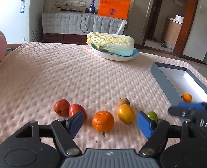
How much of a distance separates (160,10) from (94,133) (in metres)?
3.802

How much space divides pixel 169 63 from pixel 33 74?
1.966 ft

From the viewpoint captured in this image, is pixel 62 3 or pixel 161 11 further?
pixel 161 11

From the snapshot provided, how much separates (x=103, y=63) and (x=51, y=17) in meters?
1.591

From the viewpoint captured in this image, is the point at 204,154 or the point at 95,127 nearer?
the point at 204,154

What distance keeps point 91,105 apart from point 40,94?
122 millimetres

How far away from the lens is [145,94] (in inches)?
12.83

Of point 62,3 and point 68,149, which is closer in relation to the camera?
point 68,149

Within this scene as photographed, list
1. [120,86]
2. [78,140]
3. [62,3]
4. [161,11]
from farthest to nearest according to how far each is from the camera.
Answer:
[161,11] → [62,3] → [120,86] → [78,140]

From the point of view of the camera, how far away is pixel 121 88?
33.4cm

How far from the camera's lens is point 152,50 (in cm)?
246.5

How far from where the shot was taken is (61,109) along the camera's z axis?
0.706ft

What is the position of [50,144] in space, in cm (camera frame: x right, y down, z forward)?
(-8.7, 9.7, 17.5)

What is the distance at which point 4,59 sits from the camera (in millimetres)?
348

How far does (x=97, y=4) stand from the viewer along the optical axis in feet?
5.727

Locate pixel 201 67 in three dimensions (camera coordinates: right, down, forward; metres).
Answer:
(2.338, -0.403, 2.351)

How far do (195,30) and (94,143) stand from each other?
9.968 ft

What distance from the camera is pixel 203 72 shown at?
2107mm

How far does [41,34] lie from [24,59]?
1.827m

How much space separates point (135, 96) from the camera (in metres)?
0.316

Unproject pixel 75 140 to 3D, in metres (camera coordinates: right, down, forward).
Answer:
(-0.047, 0.094, 0.192)

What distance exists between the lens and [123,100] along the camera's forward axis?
262 mm

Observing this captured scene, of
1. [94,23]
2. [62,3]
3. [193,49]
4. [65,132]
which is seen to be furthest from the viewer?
[193,49]
